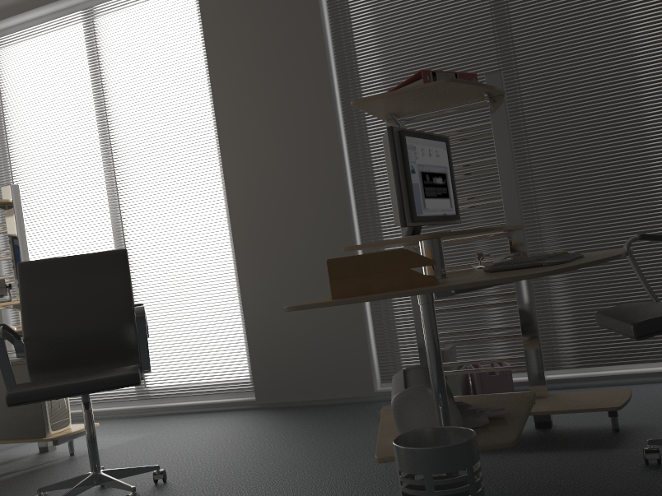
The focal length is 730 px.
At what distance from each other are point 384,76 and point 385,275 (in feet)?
8.24

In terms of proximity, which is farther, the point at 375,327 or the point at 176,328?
the point at 176,328

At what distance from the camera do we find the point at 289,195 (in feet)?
14.8

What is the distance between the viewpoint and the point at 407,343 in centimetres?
433

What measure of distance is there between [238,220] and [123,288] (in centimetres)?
145

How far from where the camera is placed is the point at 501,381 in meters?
3.77

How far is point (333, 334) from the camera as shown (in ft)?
14.5

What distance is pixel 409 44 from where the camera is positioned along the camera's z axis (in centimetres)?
429

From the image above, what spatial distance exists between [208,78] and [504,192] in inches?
96.1

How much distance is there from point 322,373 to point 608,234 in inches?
71.9

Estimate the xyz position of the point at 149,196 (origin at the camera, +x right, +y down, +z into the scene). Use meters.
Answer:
(-1.24, -0.35, 4.97)

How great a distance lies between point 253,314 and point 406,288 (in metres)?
2.64

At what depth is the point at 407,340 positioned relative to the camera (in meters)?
4.33

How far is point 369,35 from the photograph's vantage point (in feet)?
14.3

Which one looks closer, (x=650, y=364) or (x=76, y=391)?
(x=76, y=391)

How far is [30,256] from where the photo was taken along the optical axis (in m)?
5.31

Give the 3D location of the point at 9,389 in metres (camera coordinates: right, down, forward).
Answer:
(-1.20, 0.53, 2.68)

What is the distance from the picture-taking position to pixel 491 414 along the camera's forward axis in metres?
2.27

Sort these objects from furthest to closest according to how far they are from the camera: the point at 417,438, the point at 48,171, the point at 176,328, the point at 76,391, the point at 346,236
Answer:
1. the point at 48,171
2. the point at 176,328
3. the point at 346,236
4. the point at 76,391
5. the point at 417,438

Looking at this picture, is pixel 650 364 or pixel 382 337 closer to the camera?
pixel 650 364

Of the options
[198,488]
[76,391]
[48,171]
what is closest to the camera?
[76,391]

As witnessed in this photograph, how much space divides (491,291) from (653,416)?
4.00 ft

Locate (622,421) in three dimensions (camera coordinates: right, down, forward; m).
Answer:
(1.24, 0.74, 3.11)
